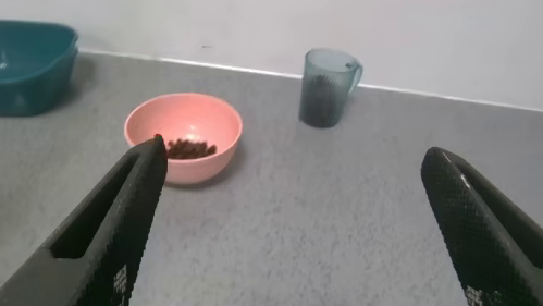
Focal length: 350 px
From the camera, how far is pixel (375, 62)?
714 millimetres.
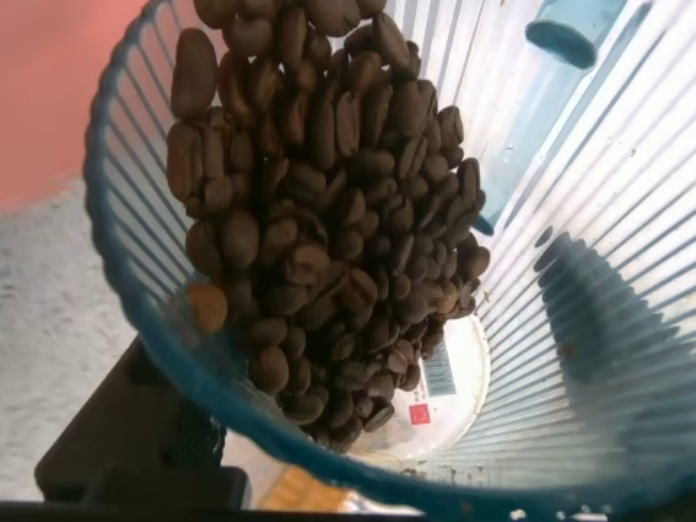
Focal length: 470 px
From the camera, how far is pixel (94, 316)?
232 millimetres.
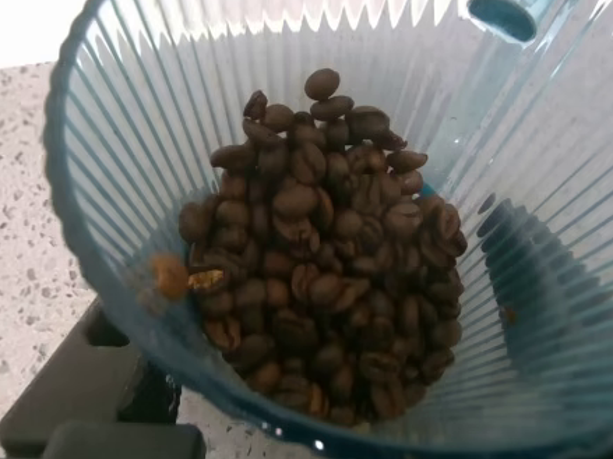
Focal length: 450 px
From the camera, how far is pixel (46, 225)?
169 millimetres.
